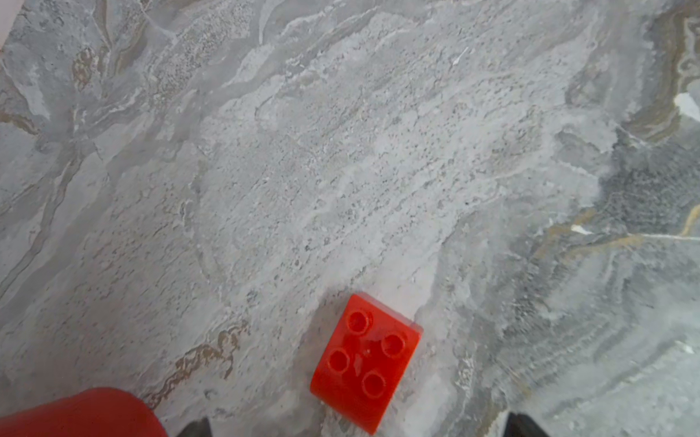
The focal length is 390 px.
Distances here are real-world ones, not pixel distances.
distance from pixel [625, 299] to pixel [170, 202] is roughly 0.219 metres
Measured point to point, pixel [235, 209] and pixel [420, 240] are 0.096 metres apart.
The camera sees pixel [525, 293] at a depth of 0.162 metres.
Measured from the camera, the closer of pixel [420, 240] and pixel [235, 209] is pixel [420, 240].
The camera is separated from pixel [170, 202] by 0.214 metres.
Out of pixel [229, 382] and pixel [625, 299], the one further from the camera is pixel [229, 382].
From where the picture was taken, pixel [404, 318] is about 0.169 metres away.
